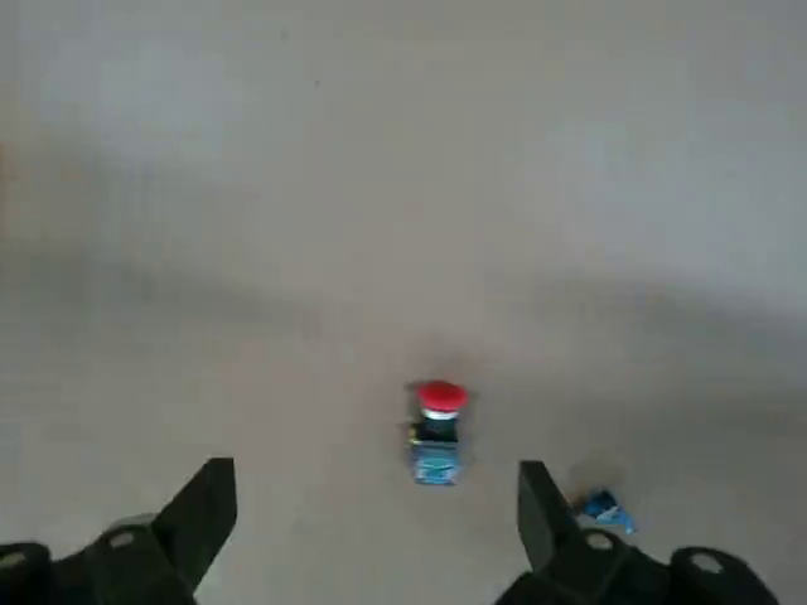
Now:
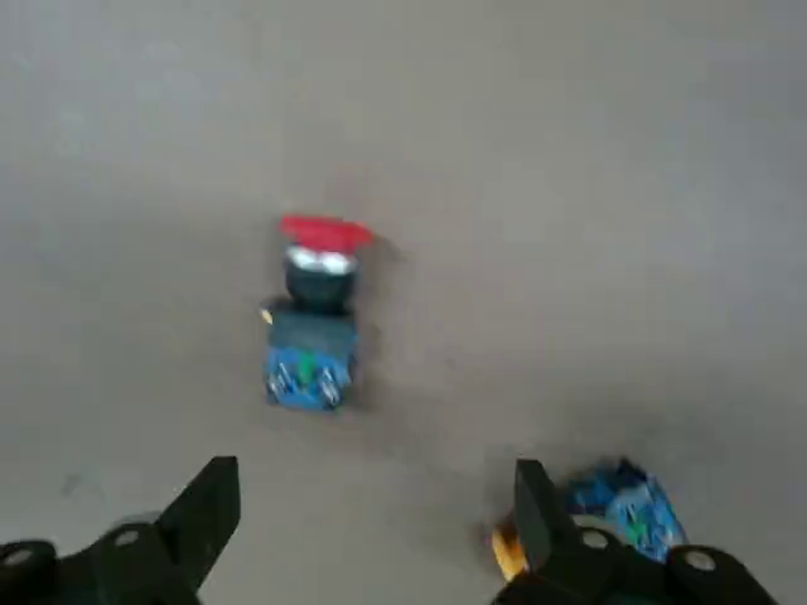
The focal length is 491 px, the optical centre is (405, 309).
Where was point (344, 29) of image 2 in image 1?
[450, 298]
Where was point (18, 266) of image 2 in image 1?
[273, 422]
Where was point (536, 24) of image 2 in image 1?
[552, 290]
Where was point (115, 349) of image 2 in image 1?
[326, 461]
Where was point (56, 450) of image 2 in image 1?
[293, 514]
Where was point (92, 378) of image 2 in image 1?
[313, 476]
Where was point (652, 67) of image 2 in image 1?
[614, 307]
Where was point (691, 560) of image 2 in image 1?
on the gripper
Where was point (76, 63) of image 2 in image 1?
[305, 320]
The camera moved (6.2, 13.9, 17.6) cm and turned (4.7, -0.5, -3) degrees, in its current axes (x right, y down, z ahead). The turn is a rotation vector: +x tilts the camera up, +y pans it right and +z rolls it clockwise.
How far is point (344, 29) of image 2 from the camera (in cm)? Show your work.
Same point in image 1: (450, 298)
Lens distortion: small
Without the rotation = (450, 298) rotated by (-4.7, 0.5, 3) degrees = (454, 341)
Disparity in y = 341 - 29 = 312 px
Pixels from centre = 341 - 309 = 32 px
Depth = (focal length * move down - pixels from centre * move ahead) / disparity = (491 * 13.9 - 32 * 17.6) / 312 = (6824.9 - 563.2) / 312 = 6261.7 / 312 = 20.1 cm
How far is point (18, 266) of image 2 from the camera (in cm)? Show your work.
Same point in image 1: (273, 422)
Lens distortion: small
Without the rotation = (273, 422) rotated by (-4.7, 0.5, 3) degrees = (268, 458)
Disparity in x = 268 - 18 = 250 px
Pixels from centre = 268 - 405 = -137 px
Depth = (focal length * move right - pixels from centre * move ahead) / disparity = (491 * 6.2 - (-137) * 17.6) / 250 = (3044.2 - (-2411.2)) / 250 = 5455.4 / 250 = 21.8 cm
